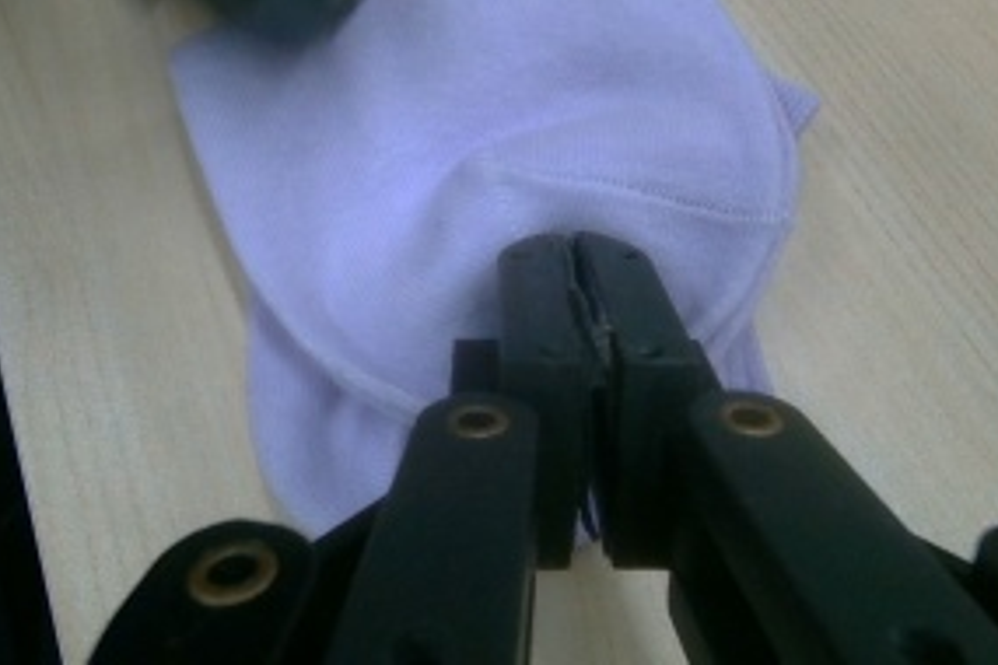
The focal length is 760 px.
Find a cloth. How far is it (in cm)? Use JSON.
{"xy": [527, 54], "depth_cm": 10.5}
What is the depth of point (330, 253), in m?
0.102
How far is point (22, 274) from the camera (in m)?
0.131
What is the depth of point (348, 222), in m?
0.103
